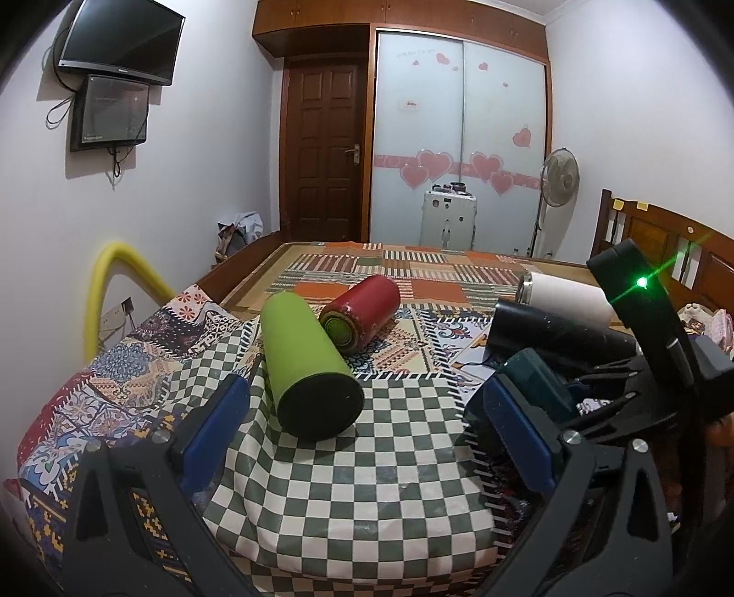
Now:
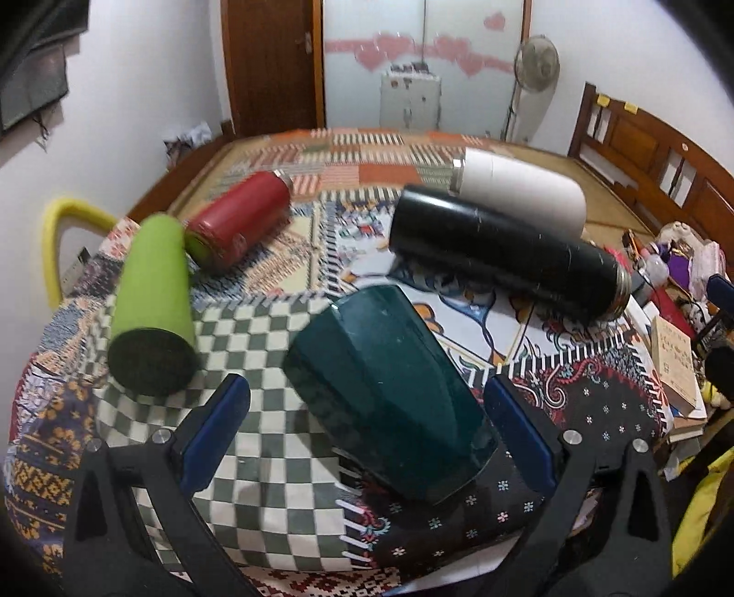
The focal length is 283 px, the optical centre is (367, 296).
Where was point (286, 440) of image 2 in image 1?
[438, 468]
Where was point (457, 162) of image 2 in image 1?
[526, 281]
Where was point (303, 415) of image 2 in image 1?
[450, 451]
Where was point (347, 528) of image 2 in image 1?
[495, 522]
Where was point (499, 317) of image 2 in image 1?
hidden
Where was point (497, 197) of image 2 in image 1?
[554, 306]
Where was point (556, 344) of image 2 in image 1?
[599, 403]
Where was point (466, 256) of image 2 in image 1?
[539, 347]
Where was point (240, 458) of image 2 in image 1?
[402, 484]
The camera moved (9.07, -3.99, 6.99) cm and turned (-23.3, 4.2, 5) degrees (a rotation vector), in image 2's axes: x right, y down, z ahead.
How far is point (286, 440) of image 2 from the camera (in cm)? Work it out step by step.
Match in image 1: (438, 468)
Lens distortion: too large to triangulate
Depth ≈ 13.9 cm
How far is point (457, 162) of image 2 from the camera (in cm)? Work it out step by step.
Match in image 1: (526, 281)
Lens distortion: too large to triangulate
Depth ≈ 22.9 cm
